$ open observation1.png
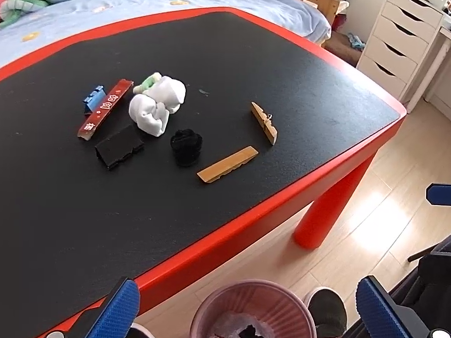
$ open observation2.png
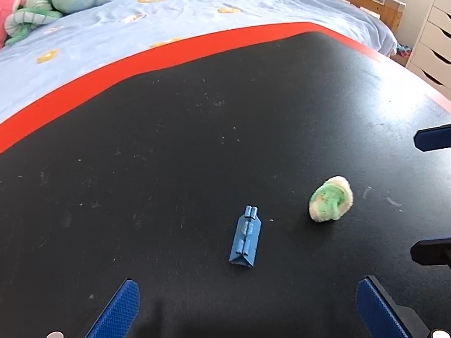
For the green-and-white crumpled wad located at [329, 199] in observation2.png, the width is 2.5 centimetres.
